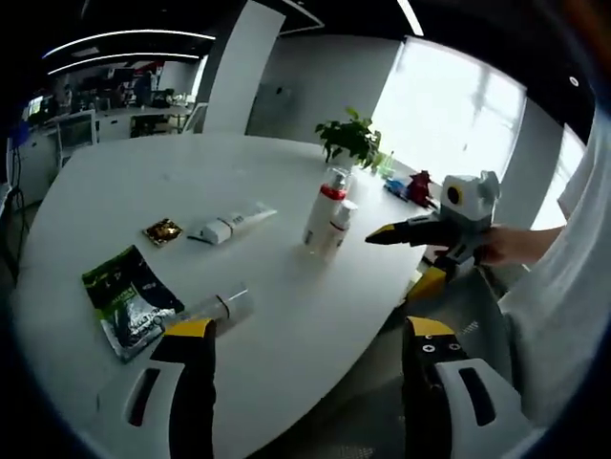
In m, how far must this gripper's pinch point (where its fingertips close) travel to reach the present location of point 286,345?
0.134

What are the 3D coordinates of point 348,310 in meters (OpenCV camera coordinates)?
(0.061, 0.127, 0.298)

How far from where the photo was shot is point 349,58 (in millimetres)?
2113

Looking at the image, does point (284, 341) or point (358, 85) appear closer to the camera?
point (284, 341)

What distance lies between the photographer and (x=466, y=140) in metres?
1.656

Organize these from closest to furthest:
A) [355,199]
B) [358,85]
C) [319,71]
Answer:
[355,199] < [358,85] < [319,71]

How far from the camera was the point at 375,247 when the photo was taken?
1.618 feet

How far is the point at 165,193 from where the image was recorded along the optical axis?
0.386 m

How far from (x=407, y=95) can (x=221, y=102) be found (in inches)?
97.61

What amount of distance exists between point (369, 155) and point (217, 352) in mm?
1051

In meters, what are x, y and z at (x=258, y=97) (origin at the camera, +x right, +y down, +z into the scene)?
(-0.987, -2.522, 3.174)

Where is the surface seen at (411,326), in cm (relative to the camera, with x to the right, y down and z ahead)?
(5.6, 5.4, 9.3)

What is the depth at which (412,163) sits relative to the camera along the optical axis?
2189mm

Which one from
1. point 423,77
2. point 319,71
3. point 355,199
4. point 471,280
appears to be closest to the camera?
point 471,280

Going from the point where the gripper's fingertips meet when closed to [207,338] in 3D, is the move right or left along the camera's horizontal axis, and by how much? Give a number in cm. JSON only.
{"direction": "left", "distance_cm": 4.8}

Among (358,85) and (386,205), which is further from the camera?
(358,85)

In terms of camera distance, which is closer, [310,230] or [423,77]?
[310,230]

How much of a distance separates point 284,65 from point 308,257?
3774 millimetres

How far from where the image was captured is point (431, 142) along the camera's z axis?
196.0cm

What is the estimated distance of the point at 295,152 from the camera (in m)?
1.138

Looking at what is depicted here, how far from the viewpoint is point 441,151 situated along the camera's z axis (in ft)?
6.256

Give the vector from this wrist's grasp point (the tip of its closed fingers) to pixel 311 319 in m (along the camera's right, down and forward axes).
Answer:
(0.005, 0.075, 0.139)

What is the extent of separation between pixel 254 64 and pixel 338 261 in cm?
313.3

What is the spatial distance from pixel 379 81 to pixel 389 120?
0.571 m

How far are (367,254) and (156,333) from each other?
428 millimetres

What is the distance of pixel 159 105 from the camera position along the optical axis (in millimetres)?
1843

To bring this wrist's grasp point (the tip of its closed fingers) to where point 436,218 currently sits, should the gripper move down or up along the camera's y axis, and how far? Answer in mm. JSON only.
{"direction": "up", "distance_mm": 67}
